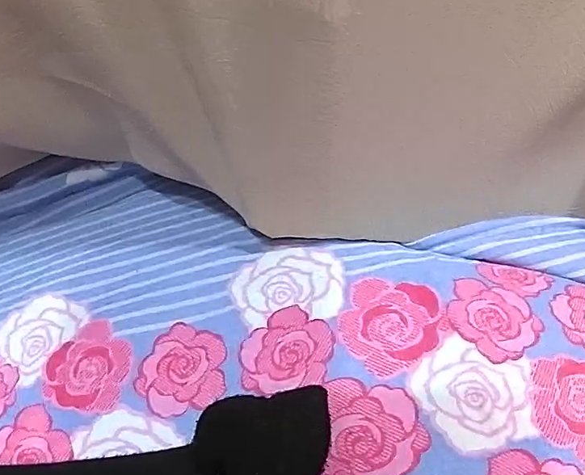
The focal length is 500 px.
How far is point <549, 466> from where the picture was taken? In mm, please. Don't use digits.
One hundred nineteen millimetres.
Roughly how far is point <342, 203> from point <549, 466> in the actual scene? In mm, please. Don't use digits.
One hundred seventeen millimetres.
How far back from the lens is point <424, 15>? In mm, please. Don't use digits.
One hundred thirty-nine millimetres.
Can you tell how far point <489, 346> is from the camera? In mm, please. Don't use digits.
One hundred fifty-three millimetres.
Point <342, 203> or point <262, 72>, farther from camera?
Point <342, 203>.
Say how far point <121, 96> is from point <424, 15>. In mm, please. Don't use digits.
One hundred three millimetres.
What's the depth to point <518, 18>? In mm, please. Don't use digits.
One hundred thirty-nine millimetres.
